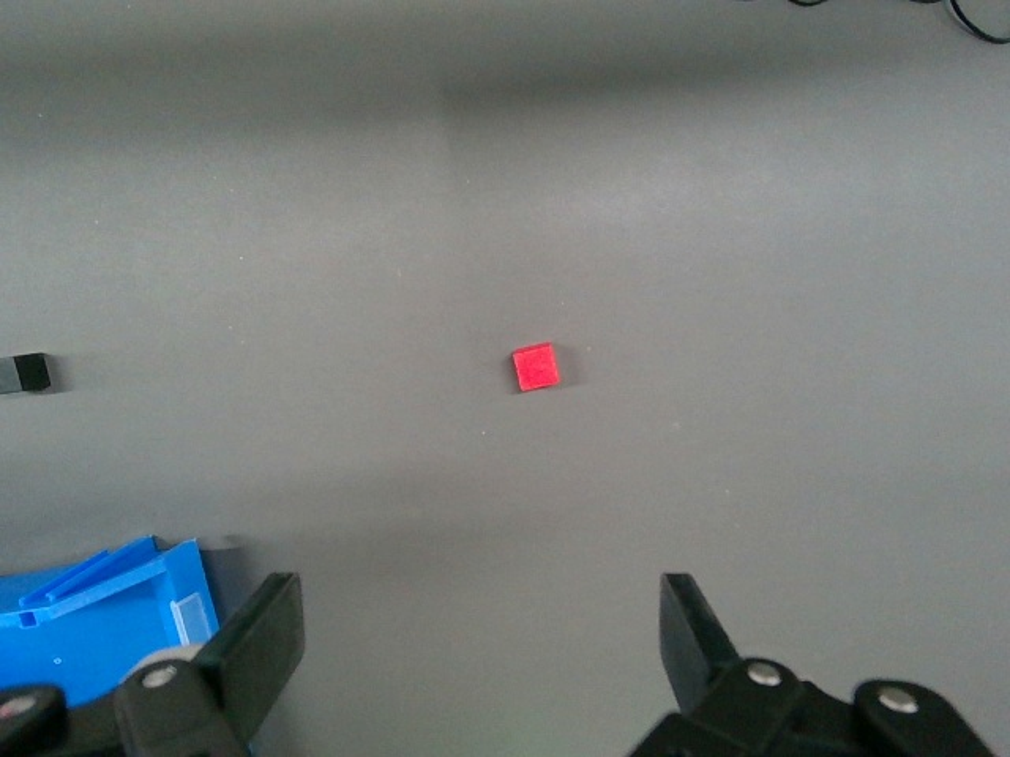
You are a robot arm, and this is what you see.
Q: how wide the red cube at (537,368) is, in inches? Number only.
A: 1.7
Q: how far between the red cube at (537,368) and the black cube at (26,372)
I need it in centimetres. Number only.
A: 49.9
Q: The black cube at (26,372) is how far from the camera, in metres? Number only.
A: 0.591
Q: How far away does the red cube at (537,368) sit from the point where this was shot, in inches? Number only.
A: 22.9
